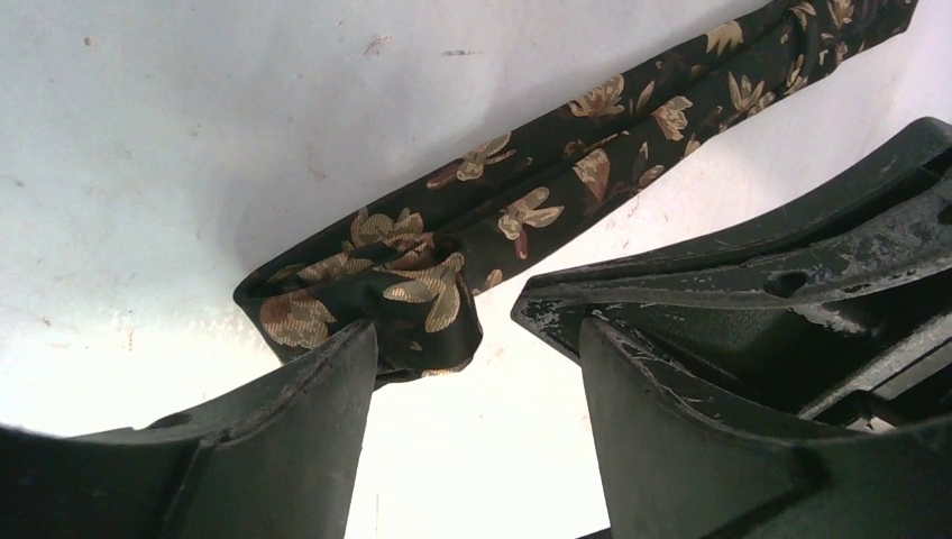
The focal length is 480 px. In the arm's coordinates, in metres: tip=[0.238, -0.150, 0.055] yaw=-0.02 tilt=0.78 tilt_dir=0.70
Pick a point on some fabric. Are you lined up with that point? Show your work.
Fabric: at (397, 266)
Going straight down, the gripper lands at: (471, 327)
Offset right in the picture ~ -0.014 m
Offset up in the picture ~ 0.019 m
Picture right, in the arm's axes = (cos(yaw), sin(yaw)) = (cos(-0.02), sin(-0.02)) = (1.000, -0.020)
Picture up, in the arm's axes = (-sin(yaw), cos(yaw)) = (0.020, 1.000)
Move = offset right * picture right + offset up * picture up = -0.014 * (1.000, -0.020) + 0.019 * (0.020, 1.000) = (-0.014, 0.019) m
Goal = tip + move = (0.238, -0.150) + (-0.014, 0.019) = (0.224, -0.131) m
Length of the move = sqrt((-0.014)**2 + 0.019**2) = 0.024 m
Lined up (within 0.02 m)? 0.024 >= 0.02, so no
